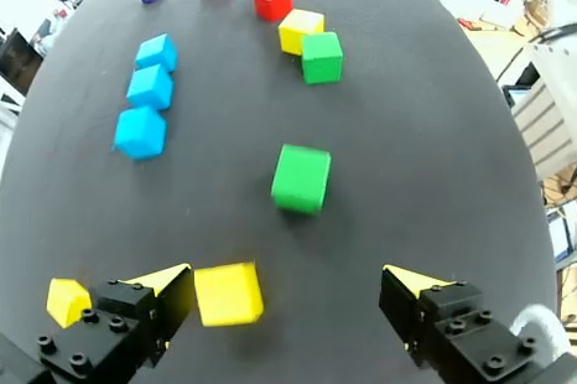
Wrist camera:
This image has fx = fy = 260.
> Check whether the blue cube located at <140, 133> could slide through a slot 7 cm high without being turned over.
yes
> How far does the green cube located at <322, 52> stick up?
3.0 cm
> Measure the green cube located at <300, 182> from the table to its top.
2.9 cm
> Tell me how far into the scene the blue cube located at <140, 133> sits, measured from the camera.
17.0 cm
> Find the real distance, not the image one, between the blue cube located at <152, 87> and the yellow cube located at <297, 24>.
13.1 cm
